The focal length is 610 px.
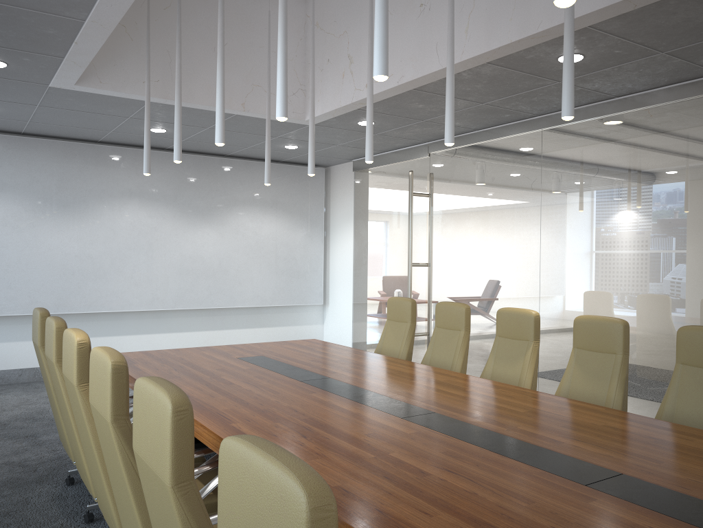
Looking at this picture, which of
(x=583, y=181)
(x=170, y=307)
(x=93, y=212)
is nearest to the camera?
(x=583, y=181)

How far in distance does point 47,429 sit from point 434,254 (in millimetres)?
5298

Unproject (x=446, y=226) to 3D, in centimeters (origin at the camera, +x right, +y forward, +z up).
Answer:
(133, 850, 52)

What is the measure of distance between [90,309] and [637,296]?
7.27 metres

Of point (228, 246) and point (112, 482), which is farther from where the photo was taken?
point (228, 246)

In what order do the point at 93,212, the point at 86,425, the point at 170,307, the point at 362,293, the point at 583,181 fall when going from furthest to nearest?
the point at 362,293, the point at 170,307, the point at 93,212, the point at 583,181, the point at 86,425

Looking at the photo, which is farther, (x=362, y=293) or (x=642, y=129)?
(x=362, y=293)

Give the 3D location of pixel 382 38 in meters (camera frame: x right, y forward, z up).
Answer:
(0.14, 2.75, 1.02)

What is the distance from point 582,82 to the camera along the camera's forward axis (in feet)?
18.9

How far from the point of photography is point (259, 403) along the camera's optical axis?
150 inches

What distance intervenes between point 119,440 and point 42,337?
2.40 metres

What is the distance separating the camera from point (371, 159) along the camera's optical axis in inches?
203

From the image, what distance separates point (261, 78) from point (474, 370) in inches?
179

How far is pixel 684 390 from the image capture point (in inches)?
154

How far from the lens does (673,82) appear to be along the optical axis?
18.8 feet

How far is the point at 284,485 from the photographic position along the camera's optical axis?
3.78 ft

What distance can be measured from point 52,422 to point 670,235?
665 cm

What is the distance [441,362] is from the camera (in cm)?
580

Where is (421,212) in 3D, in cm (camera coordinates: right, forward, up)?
(103, 896, 76)

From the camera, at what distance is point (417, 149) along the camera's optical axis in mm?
9001

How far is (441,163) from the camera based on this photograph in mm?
8599

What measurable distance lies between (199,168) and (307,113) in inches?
122

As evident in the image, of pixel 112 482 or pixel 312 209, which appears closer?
pixel 112 482
